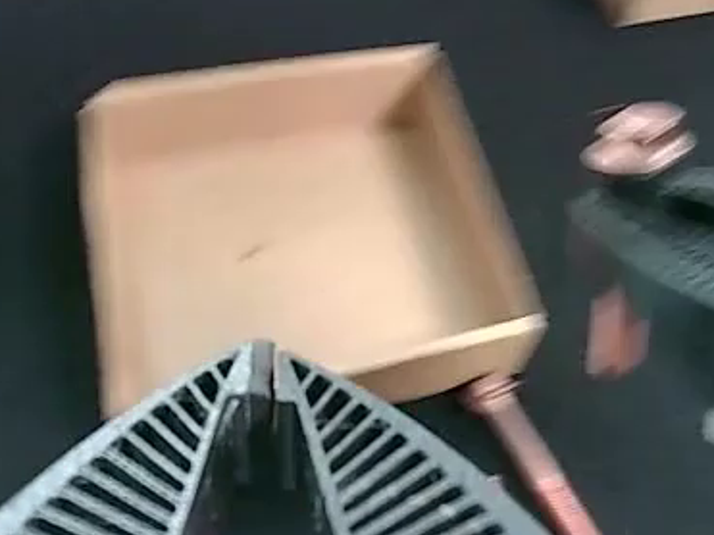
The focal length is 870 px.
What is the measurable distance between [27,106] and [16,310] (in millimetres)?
111

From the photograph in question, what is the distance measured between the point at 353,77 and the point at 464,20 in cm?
10.4

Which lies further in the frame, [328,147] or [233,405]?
[328,147]

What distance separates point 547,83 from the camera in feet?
1.453

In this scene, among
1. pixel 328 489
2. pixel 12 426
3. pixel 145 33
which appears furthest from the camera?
pixel 145 33

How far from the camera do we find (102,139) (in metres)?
0.365

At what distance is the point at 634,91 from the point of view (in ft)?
1.461

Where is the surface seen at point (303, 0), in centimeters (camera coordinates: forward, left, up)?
(46.1, 2.9, 14.3)

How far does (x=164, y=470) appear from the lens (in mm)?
99

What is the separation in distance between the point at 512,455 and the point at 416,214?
0.113 meters

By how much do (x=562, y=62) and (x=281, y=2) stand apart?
15.1 centimetres

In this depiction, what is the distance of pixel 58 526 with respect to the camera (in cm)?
9.1

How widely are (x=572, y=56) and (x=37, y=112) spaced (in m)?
0.270

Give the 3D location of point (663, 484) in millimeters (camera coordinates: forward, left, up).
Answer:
(334, -113, -80)

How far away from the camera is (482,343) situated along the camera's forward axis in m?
0.314

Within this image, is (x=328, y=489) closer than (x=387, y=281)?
Yes

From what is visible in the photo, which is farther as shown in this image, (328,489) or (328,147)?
(328,147)

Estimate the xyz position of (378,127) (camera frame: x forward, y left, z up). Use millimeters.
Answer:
(412, -10, 66)

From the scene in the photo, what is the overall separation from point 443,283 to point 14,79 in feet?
0.742

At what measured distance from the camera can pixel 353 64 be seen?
1.259ft

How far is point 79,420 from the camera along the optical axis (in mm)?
323

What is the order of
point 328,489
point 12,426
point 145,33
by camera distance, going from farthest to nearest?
point 145,33 > point 12,426 > point 328,489

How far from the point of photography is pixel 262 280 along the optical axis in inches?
14.30
